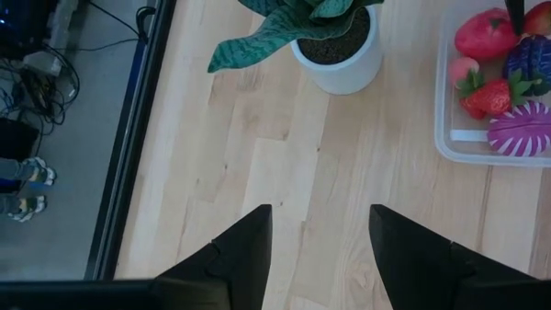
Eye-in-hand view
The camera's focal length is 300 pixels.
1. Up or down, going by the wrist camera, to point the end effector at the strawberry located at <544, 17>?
Up
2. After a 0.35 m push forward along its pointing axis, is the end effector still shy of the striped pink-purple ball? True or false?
False
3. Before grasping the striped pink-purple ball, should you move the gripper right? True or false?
True
